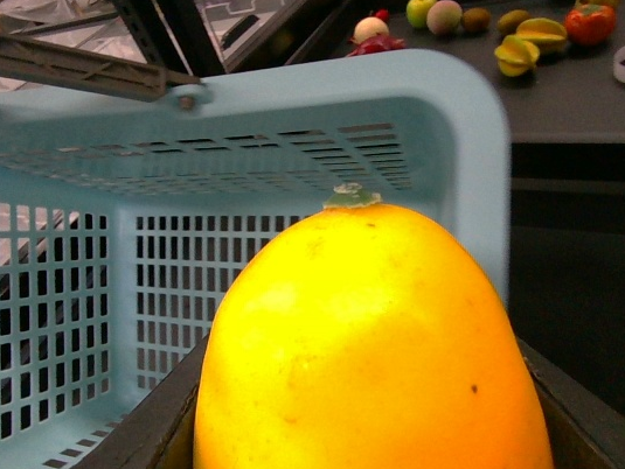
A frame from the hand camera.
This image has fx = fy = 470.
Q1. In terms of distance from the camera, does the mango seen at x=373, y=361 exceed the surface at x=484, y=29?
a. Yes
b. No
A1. b

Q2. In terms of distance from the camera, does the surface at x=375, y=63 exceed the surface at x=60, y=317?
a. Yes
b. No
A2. b

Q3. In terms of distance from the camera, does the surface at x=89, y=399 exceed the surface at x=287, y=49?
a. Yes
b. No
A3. b

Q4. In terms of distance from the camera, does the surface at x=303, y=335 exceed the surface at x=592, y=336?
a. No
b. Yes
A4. a

